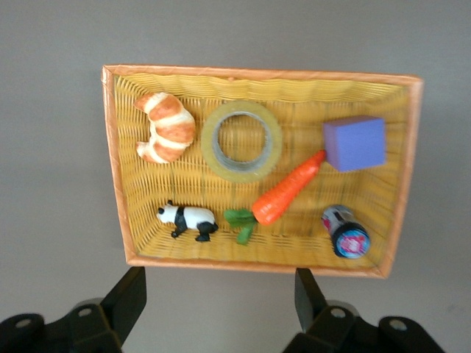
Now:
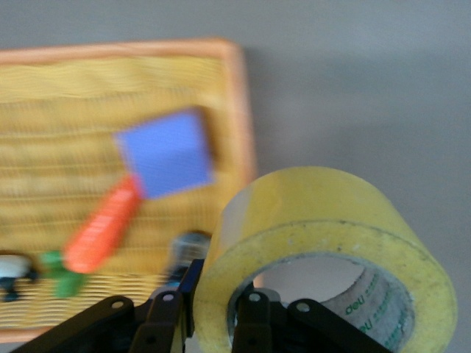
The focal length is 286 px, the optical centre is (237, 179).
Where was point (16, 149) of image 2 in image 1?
[232, 133]
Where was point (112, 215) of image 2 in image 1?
[295, 183]
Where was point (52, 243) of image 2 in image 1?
[233, 204]
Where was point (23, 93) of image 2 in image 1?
[258, 97]
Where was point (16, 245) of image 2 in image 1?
[207, 203]
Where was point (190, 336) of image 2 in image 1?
on the gripper
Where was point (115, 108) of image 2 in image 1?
[308, 112]
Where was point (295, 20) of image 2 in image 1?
[438, 67]
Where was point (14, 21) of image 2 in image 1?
[258, 53]
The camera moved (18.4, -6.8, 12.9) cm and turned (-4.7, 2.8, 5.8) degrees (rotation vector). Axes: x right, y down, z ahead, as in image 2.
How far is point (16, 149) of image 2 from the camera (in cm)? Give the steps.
Match in image 1: (232, 133)
Lens distortion: small
With the camera's turn undone = (232, 133) rotated by (4.7, -2.8, -5.8) degrees = (212, 110)
Parallax in x = 212 - 16 = 196 px
Pixels from centre = 212 - 237 = -25 px
Depth = (focal length × move right - pixels from centre × move ahead) / parallax = (286 × 18.4 - (-25) × 12.9) / 196 = (5262.4 - (-322.5)) / 196 = 5584.9 / 196 = 28.5 cm
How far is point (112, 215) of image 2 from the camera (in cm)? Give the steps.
Match in image 1: (295, 183)
Lens distortion: small
With the camera's turn undone = (295, 183) rotated by (4.7, -2.8, -5.8) degrees = (280, 154)
Parallax in x = 280 - 112 = 168 px
Pixels from centre = 280 - 237 = 43 px
Depth = (focal length × move right - pixels from centre × move ahead) / parallax = (286 × 18.4 - 43 × 12.9) / 168 = (5262.4 - 554.7) / 168 = 4707.7 / 168 = 28.0 cm
